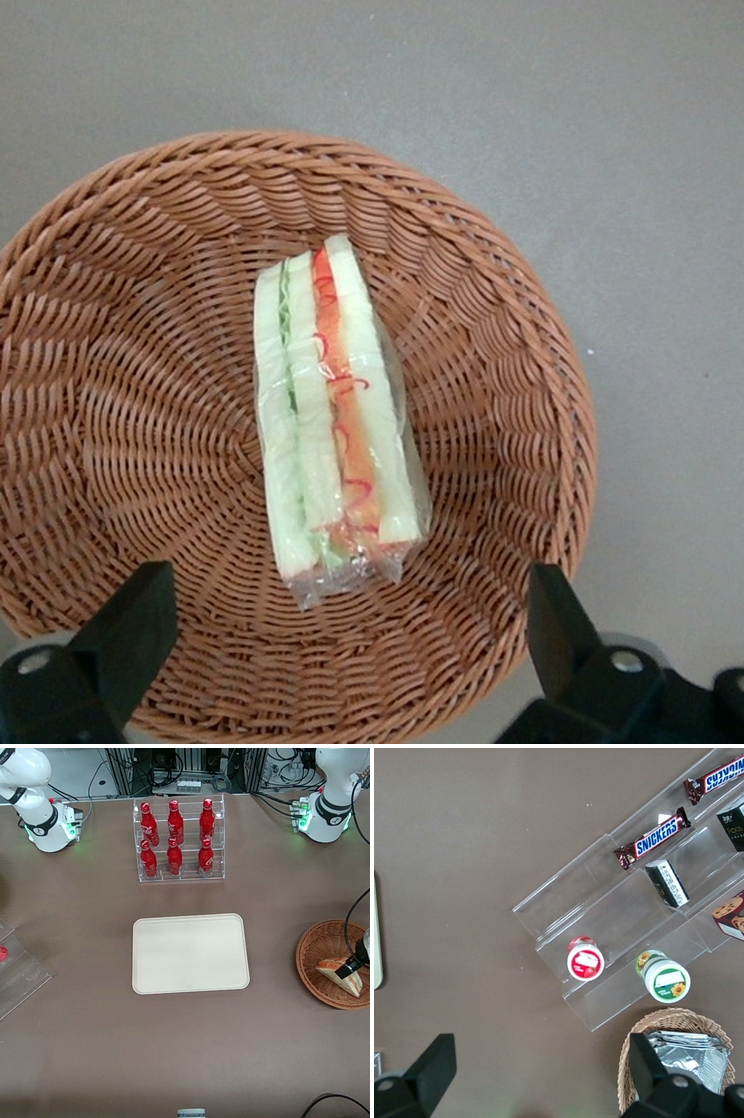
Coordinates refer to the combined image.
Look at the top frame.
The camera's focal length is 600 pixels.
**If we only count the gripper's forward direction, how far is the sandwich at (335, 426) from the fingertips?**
About 2.0 in

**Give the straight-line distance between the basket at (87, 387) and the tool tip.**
About 8.4 in

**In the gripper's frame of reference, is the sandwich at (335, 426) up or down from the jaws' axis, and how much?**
Up by 1.1 in

